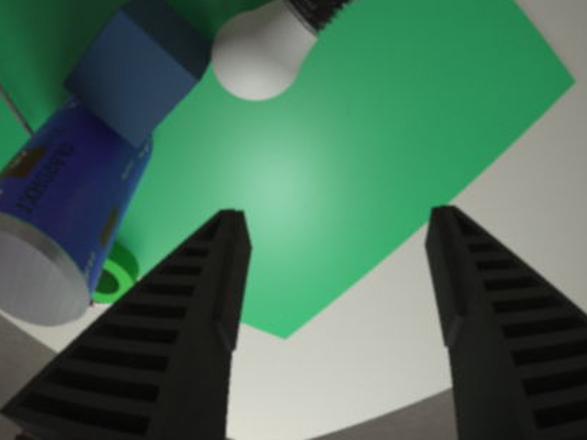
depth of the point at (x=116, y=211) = 7.3 inches.
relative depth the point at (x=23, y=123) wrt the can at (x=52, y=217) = 3.1 inches.
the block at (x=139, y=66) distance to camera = 6.5 inches.
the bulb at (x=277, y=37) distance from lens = 6.7 inches.
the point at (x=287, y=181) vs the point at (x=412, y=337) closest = The point at (x=287, y=181).
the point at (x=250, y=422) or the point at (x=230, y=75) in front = The point at (x=230, y=75).
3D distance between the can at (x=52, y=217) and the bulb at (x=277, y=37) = 4.7 inches.
